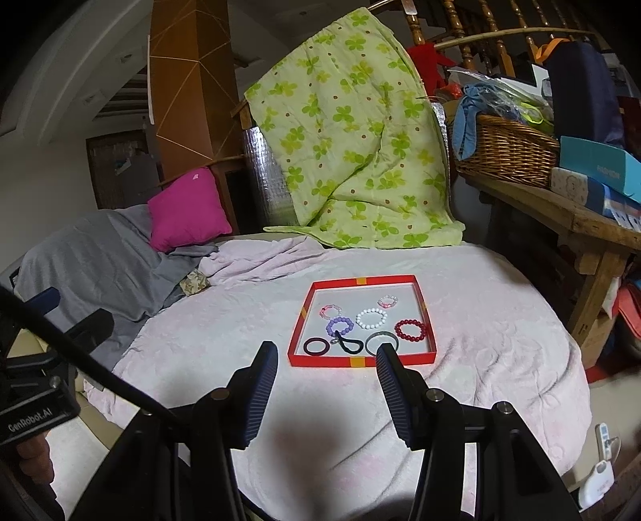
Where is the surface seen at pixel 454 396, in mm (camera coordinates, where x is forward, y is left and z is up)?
(323, -207, -181)

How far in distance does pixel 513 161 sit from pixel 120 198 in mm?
5000

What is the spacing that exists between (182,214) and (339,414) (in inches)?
39.16

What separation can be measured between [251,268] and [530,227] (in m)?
1.194

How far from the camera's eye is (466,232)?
3.630ft

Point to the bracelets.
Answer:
(371, 319)

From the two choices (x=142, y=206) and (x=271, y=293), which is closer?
(x=271, y=293)

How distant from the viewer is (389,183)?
3.276 ft

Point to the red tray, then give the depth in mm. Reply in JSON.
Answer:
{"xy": [363, 363], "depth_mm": 408}

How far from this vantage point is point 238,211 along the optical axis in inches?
46.69

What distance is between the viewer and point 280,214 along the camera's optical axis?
127.7cm

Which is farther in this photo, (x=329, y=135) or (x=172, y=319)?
(x=329, y=135)

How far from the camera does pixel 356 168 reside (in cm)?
101.7

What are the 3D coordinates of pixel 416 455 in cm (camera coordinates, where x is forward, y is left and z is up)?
(25.9, -12.5, -23.7)

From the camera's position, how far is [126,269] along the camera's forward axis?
728 mm

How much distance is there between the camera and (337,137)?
37.28 inches

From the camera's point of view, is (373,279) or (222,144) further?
(222,144)

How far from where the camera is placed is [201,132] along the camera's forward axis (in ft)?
3.008

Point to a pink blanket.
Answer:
(461, 401)

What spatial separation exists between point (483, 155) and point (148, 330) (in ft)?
4.046
